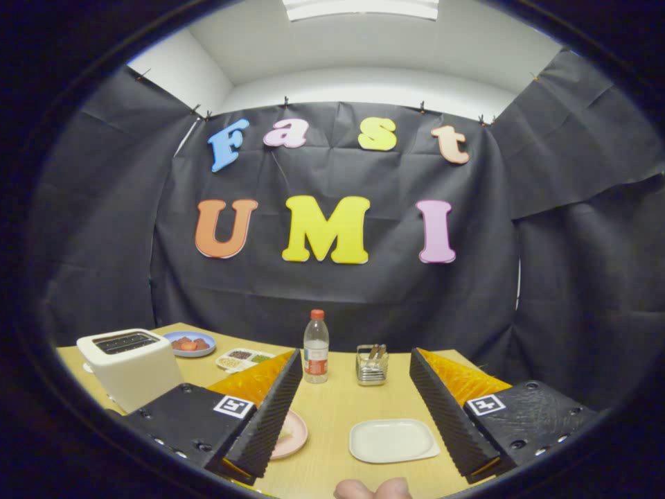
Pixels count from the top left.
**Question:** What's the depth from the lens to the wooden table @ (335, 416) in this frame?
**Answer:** 32.3 cm

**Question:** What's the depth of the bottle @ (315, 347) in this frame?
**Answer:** 48.3 cm

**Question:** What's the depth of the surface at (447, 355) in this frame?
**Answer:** 59.7 cm

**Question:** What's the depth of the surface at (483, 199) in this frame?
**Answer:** 84.8 cm

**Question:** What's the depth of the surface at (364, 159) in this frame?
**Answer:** 96.2 cm

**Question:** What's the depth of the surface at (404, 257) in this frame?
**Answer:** 87.4 cm

